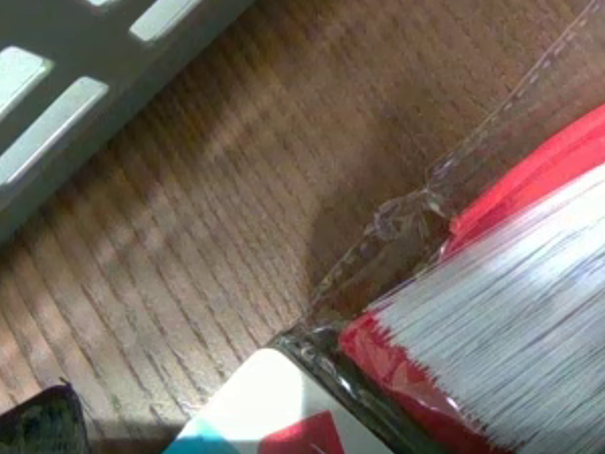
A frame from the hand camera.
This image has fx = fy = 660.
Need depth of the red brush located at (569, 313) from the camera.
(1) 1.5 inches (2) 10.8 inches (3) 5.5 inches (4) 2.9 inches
3
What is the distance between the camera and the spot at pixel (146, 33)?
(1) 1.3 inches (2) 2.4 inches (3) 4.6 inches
3
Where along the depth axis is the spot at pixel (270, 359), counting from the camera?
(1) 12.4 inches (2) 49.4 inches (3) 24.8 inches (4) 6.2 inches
4
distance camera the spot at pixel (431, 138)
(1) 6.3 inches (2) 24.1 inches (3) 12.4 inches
1
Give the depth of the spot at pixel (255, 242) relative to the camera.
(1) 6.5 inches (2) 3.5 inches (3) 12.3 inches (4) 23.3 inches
1
